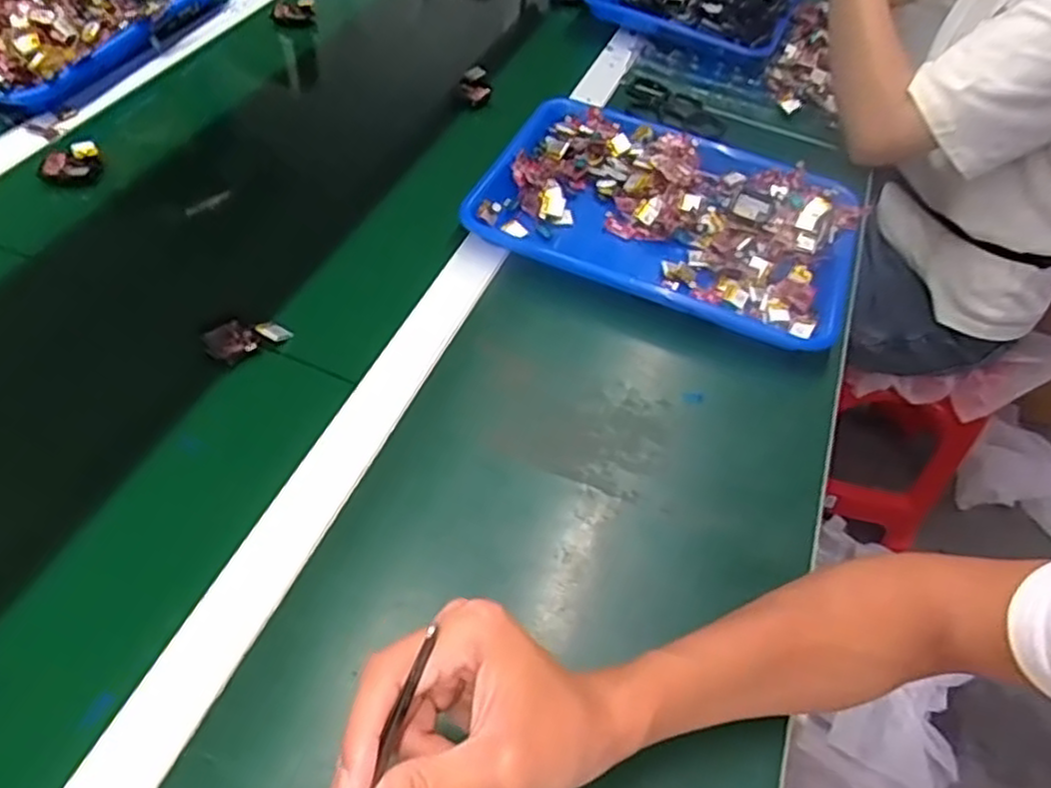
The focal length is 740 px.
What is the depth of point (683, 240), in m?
0.680
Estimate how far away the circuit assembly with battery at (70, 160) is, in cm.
66.8
